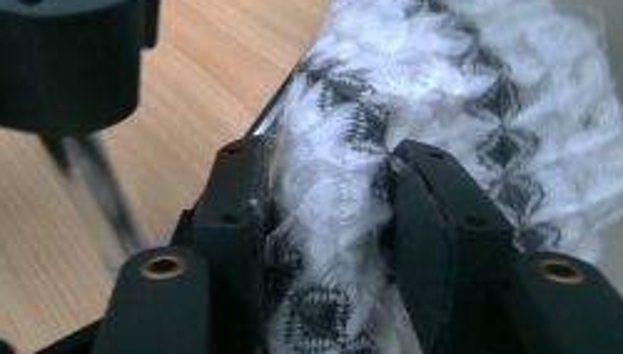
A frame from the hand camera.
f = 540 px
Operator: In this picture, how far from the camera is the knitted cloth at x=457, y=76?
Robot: Maybe 10.1cm.
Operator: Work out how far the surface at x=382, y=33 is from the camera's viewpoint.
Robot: About 10.2cm.
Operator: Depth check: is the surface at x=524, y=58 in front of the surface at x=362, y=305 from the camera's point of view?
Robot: No
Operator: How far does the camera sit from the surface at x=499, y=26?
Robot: It's 10.9cm away.
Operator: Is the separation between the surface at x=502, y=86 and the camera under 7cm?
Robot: No
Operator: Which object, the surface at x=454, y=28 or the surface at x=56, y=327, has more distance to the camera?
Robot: The more distant is the surface at x=56, y=327.
